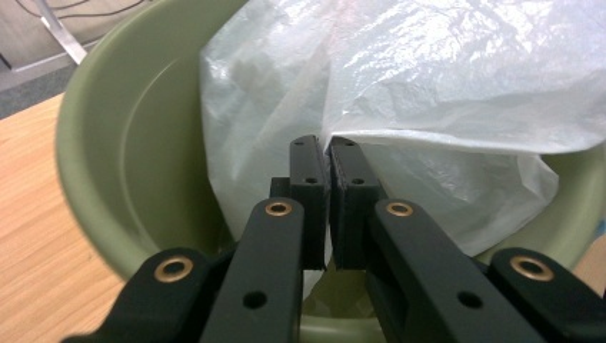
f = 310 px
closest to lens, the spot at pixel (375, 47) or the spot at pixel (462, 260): The spot at pixel (462, 260)
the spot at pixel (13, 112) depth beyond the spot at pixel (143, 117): 1073 mm
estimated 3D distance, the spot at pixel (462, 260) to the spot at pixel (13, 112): 1695 mm
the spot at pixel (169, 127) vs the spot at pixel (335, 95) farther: The spot at pixel (169, 127)
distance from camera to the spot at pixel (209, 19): 181 mm
